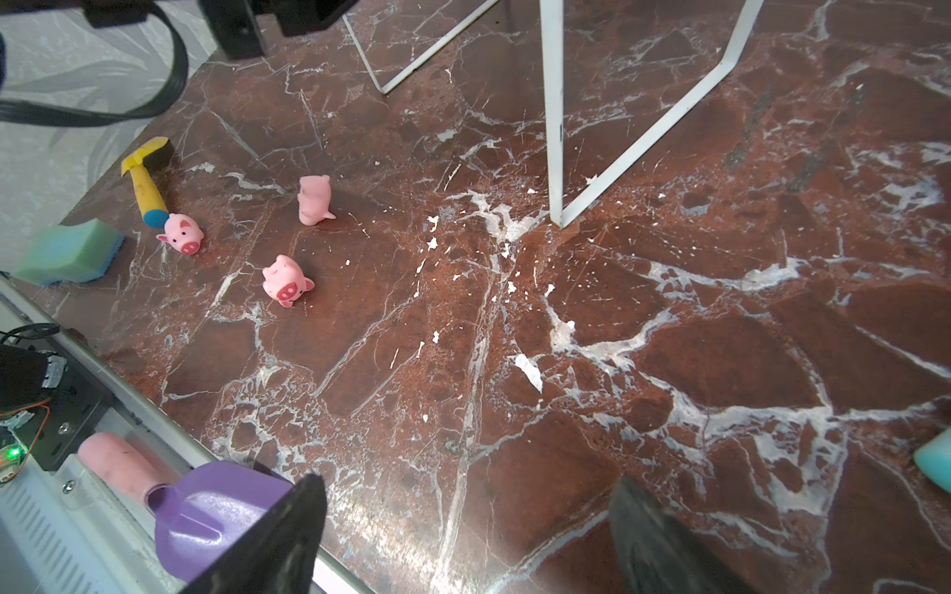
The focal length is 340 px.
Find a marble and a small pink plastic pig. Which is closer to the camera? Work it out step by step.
Marble: at (724, 324), depth ~ 20.8 cm
Small pink plastic pig: at (285, 281), depth ~ 28.2 cm
Compare the depths: 20.8 < 28.2
Closer: marble
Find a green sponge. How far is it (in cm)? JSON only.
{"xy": [71, 252], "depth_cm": 38.9}
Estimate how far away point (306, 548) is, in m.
0.083
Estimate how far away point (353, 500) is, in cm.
22.4
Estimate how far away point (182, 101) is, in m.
0.550
